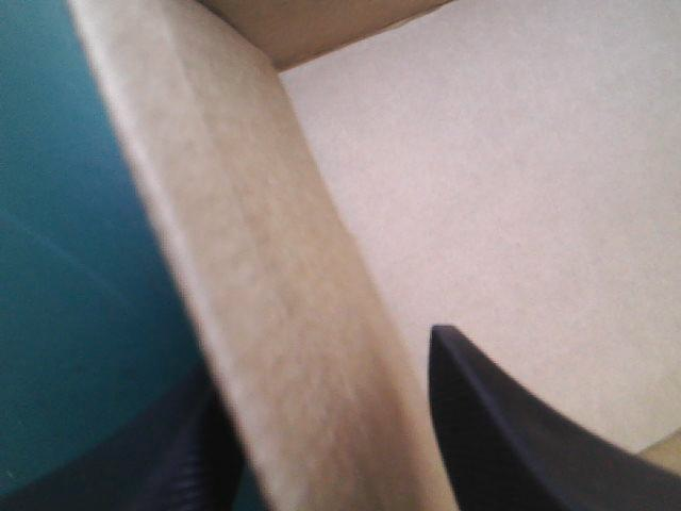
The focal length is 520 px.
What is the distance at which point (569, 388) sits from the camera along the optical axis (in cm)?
19.1

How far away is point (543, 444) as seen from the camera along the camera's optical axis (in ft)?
0.236

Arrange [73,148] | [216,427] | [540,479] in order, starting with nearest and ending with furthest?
[540,479] → [216,427] → [73,148]

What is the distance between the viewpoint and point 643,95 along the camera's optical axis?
0.192 metres

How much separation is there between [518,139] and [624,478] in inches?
5.54

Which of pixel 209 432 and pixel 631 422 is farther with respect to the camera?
pixel 631 422

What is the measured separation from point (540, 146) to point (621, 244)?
0.047m

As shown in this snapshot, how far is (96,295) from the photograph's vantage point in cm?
16.7

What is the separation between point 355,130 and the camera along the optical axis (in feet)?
0.583

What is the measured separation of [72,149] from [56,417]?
8.4 cm

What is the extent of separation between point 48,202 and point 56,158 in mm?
14

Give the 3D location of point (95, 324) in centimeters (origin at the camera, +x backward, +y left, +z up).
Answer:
(-16.8, 7.6, -3.0)

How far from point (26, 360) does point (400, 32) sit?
0.526ft

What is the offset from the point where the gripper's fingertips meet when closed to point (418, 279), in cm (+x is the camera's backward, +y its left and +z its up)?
(-6.2, -2.7, 1.4)

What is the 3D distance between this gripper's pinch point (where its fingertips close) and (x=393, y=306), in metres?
0.064

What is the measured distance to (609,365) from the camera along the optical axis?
19.3 centimetres

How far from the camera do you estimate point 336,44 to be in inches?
6.85

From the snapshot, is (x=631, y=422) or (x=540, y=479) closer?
(x=540, y=479)

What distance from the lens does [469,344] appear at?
10.6 centimetres

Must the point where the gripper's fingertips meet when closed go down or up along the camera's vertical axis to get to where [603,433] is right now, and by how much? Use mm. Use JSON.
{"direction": "down", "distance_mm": 43}

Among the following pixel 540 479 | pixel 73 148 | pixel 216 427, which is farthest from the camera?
pixel 73 148

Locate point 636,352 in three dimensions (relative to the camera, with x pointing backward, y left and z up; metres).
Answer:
(-0.194, -0.110, -0.045)

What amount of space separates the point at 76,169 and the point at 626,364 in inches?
7.91

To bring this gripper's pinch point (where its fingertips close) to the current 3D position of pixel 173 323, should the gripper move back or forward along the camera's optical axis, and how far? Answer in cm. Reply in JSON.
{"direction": "forward", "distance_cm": 5.1}

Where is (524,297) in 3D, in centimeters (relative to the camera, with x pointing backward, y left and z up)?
(-18.8, -6.7, -2.4)

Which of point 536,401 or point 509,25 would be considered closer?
point 536,401

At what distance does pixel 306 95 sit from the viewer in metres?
0.175
